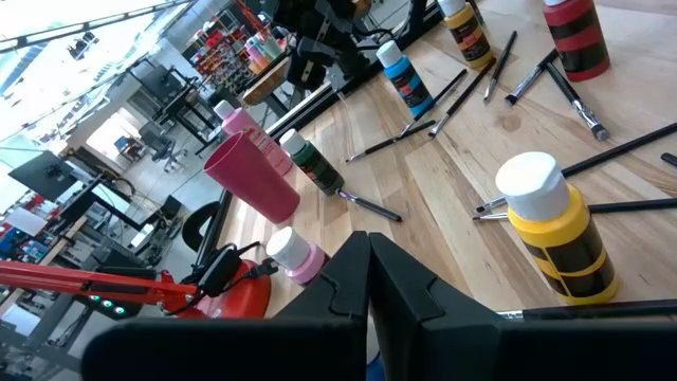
Would pulling the white cap at (532, 186) to the left bring it closer to the centre of the photo?
(A) no (B) yes

B

If objects are stored in an array ordered by image column, with index 0 at the left, which gets index 0: the pink paint bottle at (299, 255) or the white cap at (532, 186)?
(A) the white cap (B) the pink paint bottle

B

If paint floods the photo upward from the bottom, does the white cap at (532, 186) stay clear of it longer than the pink paint bottle at (299, 255)?
(A) yes (B) no

A

If the white cap at (532, 186) were moved to exactly where the white-capped blue bottle at (398, 68) is, would it look bigger in the photo?
(A) yes (B) no

B

